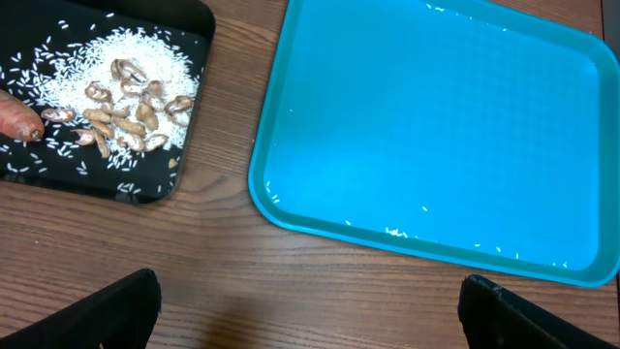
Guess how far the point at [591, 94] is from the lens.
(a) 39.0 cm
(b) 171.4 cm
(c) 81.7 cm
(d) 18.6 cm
a
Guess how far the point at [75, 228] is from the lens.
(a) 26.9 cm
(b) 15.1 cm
a
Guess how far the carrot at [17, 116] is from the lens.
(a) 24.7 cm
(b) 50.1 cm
a
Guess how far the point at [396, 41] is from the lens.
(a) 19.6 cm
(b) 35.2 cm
b
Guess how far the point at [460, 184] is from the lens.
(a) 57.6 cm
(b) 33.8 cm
b
